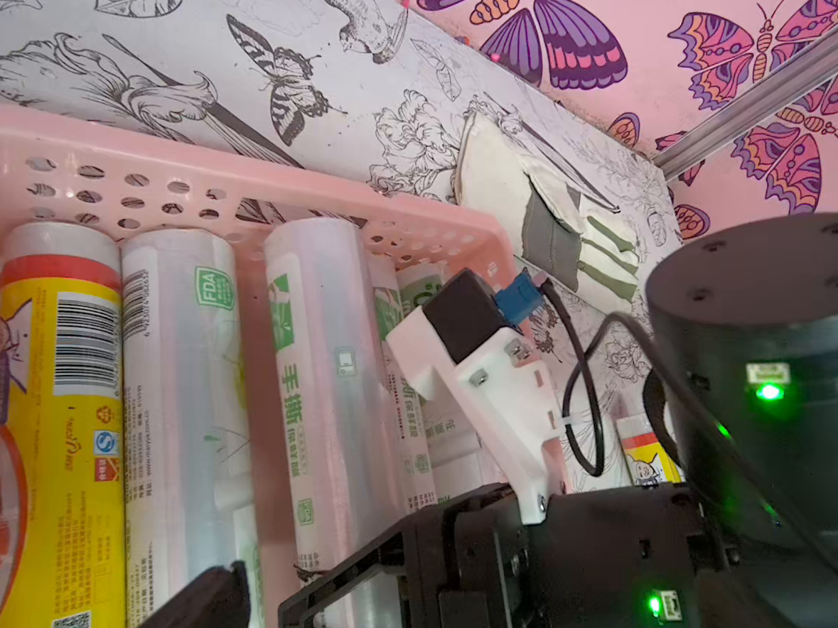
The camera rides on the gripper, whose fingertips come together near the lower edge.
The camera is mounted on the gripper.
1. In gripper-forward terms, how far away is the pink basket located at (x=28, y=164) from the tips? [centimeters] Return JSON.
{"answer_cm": 12.0}
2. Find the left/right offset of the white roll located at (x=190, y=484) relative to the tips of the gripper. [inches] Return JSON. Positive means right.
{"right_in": -4.5}
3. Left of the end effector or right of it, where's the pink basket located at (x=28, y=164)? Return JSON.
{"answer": "left"}
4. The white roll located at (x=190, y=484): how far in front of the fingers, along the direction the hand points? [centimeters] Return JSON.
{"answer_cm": 8.2}
